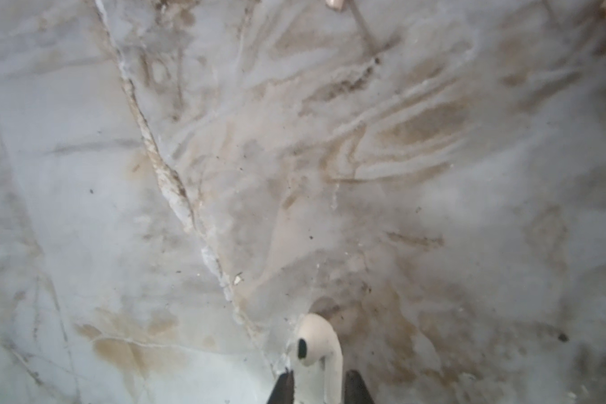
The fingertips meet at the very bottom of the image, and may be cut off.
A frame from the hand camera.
(1) whats the distance to the white earbud @ column 318, row 344 from the gripper fingers
In millimetres, please. No need to be exact. Leave out the unit.
Solution: 19
